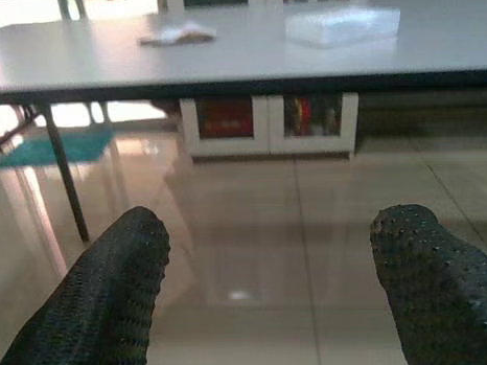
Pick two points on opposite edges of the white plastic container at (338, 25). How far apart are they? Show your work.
Physical size ≈ 16.9 cm
Endpoints: (286, 34), (400, 16)
Apparent size = sqrt((400 - 286)^2 + (34 - 16)^2) = 115 px
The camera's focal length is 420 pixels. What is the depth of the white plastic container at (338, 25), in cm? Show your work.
Depth = focal length * physical size / apparent size = 420 * 16.9 / 115 = 61.7 cm
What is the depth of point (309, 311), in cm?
106.1
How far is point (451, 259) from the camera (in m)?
0.074
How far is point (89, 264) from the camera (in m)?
0.076
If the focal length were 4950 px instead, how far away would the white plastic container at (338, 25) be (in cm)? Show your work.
Depth = focal length * physical size / apparent size = 4950 * 16.9 / 115 = 727.4 cm
